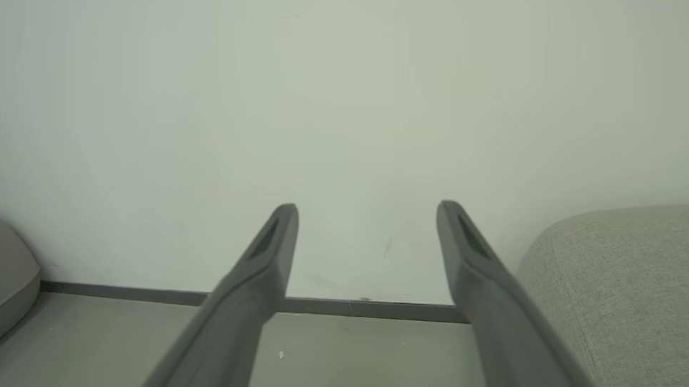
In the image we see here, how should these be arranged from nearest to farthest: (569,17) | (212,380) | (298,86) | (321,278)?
1. (212,380)
2. (569,17)
3. (298,86)
4. (321,278)

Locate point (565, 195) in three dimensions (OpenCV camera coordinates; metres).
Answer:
(0.323, 0.003, 0.508)

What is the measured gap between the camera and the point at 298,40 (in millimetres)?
498

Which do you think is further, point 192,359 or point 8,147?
point 8,147

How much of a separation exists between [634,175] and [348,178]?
0.405 meters

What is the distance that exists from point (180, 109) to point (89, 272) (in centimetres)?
67.1

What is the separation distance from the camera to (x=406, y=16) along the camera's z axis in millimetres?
446

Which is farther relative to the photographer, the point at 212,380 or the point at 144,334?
the point at 144,334

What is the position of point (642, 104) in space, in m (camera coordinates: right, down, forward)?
(0.365, -0.109, 0.421)

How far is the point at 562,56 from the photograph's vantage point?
420 mm

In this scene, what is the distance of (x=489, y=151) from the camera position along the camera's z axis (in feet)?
1.656

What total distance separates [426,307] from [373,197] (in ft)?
0.879

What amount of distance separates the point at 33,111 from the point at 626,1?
3.277 feet

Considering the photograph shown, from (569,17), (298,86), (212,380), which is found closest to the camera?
(212,380)

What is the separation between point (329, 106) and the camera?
21.14 inches

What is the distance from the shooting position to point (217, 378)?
0.061m

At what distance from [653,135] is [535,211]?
17.4cm

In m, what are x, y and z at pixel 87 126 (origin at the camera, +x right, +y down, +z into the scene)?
(-0.504, -0.133, 0.689)

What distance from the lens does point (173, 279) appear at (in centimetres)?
88.1

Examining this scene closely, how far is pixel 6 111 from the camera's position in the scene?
2.389 ft

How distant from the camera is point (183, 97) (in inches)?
23.49

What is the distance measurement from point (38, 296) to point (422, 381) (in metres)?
1.171

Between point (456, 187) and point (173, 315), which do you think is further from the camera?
point (173, 315)
